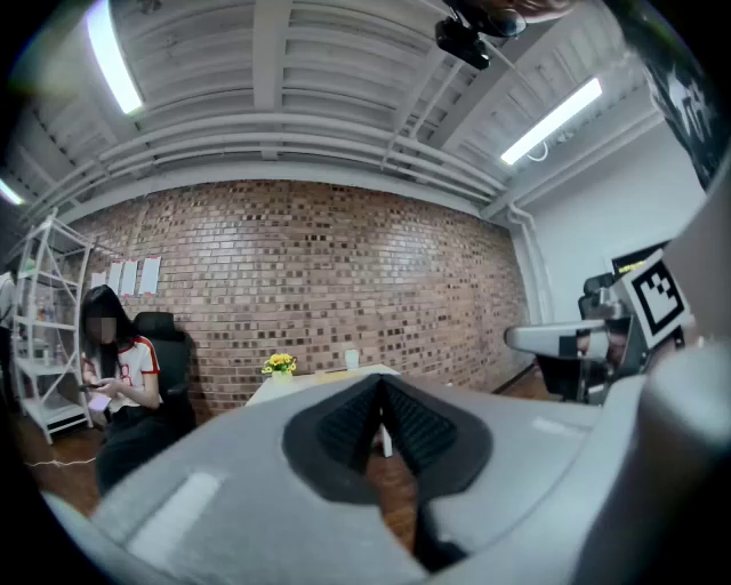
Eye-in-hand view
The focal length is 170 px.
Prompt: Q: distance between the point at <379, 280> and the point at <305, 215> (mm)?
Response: About 795 mm.

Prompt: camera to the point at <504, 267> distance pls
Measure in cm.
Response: About 205.0 cm.

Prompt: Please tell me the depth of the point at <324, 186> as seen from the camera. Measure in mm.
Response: About 1376 mm.

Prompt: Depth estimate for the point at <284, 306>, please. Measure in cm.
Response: About 108.2 cm.

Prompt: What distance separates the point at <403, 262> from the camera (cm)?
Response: About 147.3 cm.

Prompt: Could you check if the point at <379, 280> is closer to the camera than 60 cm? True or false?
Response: False.

